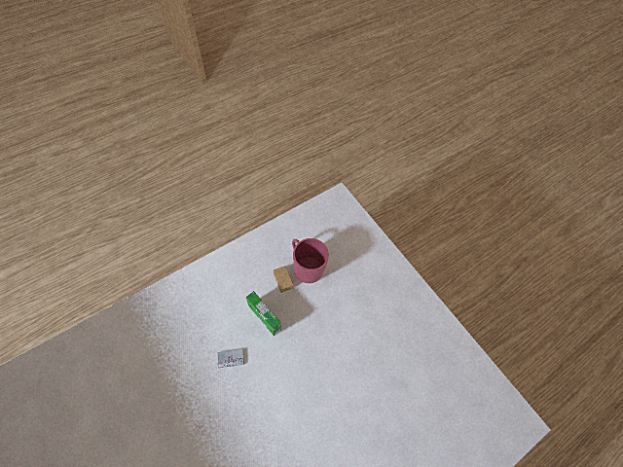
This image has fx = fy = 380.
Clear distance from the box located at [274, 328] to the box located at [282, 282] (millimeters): 66
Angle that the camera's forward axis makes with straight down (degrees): 28
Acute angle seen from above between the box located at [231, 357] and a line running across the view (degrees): 8
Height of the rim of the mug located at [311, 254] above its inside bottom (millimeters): 105
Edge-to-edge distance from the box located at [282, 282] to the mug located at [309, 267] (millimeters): 19
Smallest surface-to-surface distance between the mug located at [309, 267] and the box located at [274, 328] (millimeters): 127
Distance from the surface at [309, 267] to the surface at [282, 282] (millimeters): 97
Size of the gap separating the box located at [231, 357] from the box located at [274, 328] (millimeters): 82
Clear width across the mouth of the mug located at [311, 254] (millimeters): 88
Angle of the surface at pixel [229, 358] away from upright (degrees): 90
